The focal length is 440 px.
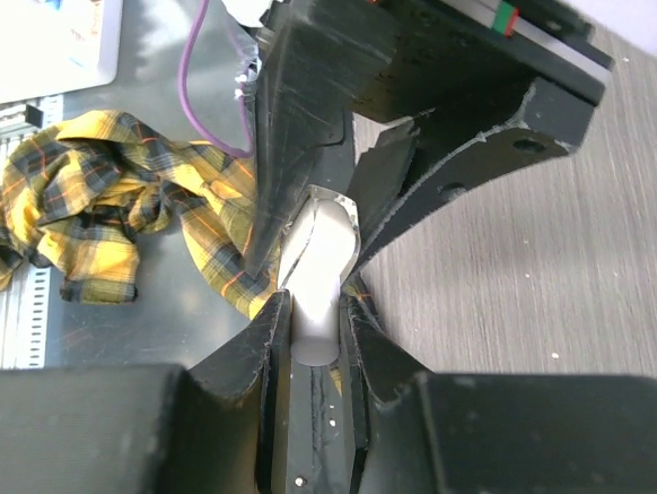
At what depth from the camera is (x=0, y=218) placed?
57.1cm

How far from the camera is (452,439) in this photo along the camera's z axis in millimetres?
31

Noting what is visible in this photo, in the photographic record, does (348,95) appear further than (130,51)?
No

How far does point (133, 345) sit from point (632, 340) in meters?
0.566

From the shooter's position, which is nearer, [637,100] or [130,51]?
[637,100]

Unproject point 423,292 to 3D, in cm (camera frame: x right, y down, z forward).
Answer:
(10.1, 4.8, 47.1)

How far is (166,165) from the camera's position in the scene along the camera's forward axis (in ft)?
1.586

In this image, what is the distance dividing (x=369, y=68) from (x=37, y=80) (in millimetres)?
742

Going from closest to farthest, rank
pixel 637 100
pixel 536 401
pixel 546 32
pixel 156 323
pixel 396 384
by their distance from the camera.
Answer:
pixel 536 401
pixel 396 384
pixel 546 32
pixel 637 100
pixel 156 323

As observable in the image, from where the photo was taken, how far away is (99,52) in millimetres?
620

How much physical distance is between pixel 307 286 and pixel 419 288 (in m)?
0.348

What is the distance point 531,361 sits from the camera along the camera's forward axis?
0.429 meters

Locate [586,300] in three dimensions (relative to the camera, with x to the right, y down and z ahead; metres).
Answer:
(0.248, 0.051, 0.422)

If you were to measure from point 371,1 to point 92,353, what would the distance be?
629 millimetres

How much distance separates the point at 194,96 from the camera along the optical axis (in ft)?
1.994

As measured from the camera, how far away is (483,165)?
0.127 meters

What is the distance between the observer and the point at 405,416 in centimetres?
4.2

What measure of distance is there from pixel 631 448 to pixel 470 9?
3.67 inches

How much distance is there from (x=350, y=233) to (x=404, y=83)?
0.168 ft

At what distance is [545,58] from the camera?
102mm

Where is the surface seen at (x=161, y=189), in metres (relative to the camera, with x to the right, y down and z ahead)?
(-0.197, -0.068, 0.521)

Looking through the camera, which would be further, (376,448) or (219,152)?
(219,152)

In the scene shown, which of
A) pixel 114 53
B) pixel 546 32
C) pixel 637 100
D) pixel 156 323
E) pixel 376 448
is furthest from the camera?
pixel 114 53
